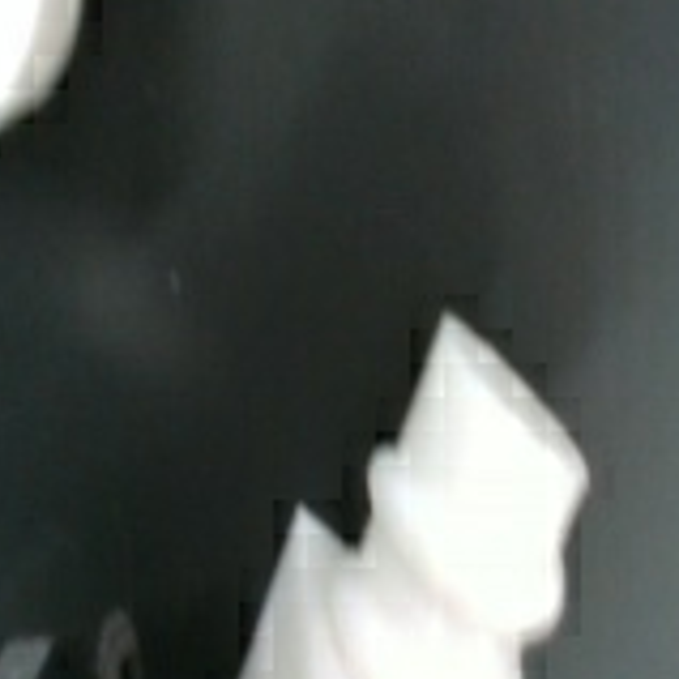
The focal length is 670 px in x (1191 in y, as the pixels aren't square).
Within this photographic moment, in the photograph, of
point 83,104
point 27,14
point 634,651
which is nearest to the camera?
point 27,14

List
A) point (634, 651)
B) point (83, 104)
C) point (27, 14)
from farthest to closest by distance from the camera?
point (634, 651), point (83, 104), point (27, 14)

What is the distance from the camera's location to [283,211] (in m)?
0.090

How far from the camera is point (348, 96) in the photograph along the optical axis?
0.088 metres

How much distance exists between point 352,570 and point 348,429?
0.58 inches

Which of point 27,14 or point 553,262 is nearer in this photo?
point 27,14

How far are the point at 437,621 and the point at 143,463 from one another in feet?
0.140

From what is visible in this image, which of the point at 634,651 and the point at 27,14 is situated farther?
the point at 634,651

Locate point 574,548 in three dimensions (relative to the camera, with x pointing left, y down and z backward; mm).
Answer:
(-36, 18, -103)

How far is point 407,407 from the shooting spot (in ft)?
0.316

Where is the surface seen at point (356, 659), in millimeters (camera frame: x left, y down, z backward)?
(-2, 21, -77)

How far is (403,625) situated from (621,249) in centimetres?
4.6

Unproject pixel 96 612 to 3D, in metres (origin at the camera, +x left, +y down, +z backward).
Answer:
(0.034, 0.021, -0.097)

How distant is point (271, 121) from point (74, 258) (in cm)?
2.7

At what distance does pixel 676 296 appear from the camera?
0.097 metres

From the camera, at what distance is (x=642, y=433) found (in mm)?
100

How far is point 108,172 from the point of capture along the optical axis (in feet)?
0.286

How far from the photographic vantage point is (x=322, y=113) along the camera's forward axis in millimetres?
88

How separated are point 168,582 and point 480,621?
45 mm

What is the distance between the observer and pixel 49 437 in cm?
9.2

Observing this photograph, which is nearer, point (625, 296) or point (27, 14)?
point (27, 14)

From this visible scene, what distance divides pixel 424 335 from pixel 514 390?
0.017 metres

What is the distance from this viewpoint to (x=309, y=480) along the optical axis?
9.7 cm
